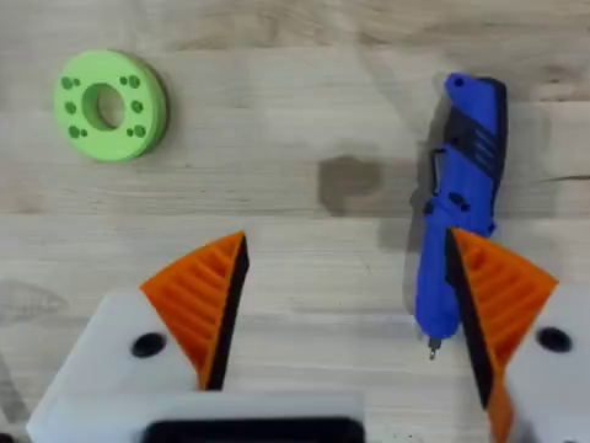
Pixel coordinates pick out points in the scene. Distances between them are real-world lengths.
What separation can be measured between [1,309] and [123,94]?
0.871 ft

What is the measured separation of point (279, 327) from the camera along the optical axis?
0.421 metres

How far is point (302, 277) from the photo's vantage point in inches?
15.89

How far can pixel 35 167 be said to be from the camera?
0.428 m

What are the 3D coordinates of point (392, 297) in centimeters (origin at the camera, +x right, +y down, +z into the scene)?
(8.6, 6.7, 39.1)

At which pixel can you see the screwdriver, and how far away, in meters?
[462,209], 0.322 meters

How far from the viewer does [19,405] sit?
50.7cm

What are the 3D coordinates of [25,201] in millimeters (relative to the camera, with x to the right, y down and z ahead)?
(-246, -19, 439)

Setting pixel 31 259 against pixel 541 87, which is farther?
pixel 31 259

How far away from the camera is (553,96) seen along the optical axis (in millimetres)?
323

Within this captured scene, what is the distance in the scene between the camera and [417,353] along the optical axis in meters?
0.400

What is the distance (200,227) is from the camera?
0.410 meters

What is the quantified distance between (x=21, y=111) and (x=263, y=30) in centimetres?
22.8

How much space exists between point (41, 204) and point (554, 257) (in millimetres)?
456

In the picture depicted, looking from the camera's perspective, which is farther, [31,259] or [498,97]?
[31,259]

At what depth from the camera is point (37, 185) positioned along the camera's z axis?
43.2 cm

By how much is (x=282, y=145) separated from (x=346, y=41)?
3.82 inches
